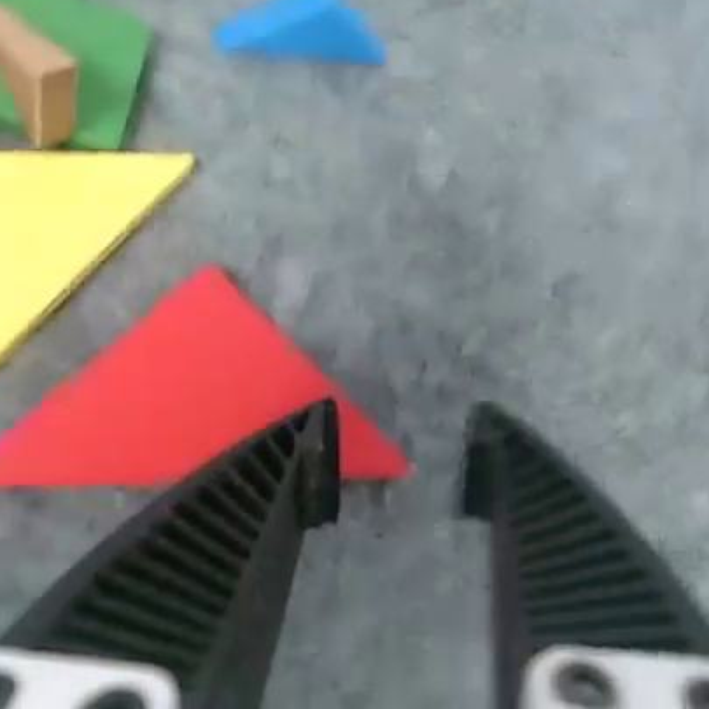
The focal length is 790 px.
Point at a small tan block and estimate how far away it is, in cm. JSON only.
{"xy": [25, 69], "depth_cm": 16.1}
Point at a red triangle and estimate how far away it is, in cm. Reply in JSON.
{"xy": [188, 396], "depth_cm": 17.4}
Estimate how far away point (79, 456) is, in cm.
16.3
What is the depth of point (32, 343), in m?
0.17
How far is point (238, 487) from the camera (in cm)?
10.6
